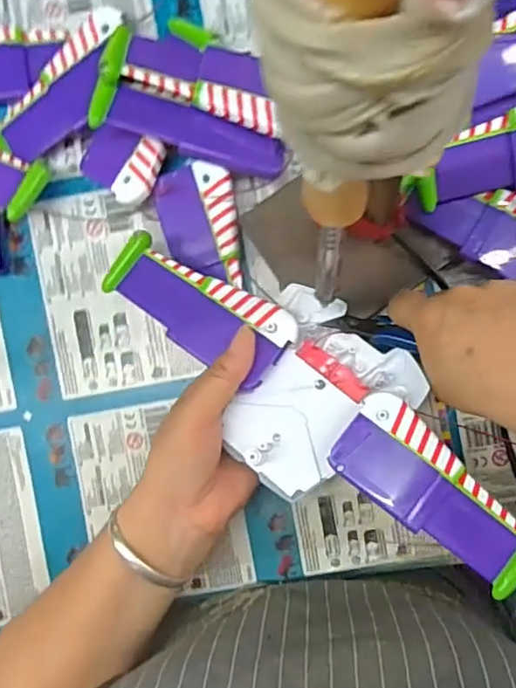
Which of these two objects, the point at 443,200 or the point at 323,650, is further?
the point at 443,200

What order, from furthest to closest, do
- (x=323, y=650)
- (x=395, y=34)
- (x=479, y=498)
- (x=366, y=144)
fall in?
(x=479, y=498), (x=323, y=650), (x=366, y=144), (x=395, y=34)

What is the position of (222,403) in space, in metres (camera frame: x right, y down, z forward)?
(-0.019, 0.035, 0.326)

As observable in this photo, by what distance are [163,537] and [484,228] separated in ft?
0.860

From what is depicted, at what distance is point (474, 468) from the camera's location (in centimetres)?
36.9

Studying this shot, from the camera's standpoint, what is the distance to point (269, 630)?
28.4 centimetres

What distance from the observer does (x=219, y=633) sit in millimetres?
288

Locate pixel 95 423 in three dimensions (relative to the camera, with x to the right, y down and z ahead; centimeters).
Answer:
(-10.9, 5.7, 40.8)

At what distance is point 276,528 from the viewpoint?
0.386 meters

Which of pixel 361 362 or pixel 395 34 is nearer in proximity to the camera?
pixel 395 34

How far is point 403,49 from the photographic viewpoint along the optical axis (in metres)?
0.121

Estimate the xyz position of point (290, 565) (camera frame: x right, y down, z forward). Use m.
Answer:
(0.023, 0.151, 0.383)

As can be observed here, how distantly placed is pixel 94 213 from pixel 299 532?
10.08 inches

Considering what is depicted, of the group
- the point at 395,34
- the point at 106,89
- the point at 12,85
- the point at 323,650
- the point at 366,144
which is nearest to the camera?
the point at 395,34

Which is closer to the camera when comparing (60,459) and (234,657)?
(234,657)

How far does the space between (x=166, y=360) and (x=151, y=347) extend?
14mm

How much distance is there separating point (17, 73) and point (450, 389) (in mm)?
344

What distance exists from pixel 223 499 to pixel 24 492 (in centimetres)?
16.3

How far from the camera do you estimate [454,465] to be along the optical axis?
29.6cm

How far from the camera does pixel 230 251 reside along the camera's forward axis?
38.2cm

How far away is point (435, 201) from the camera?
13.81 inches

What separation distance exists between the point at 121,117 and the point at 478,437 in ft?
0.996

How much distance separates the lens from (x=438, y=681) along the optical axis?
0.237m
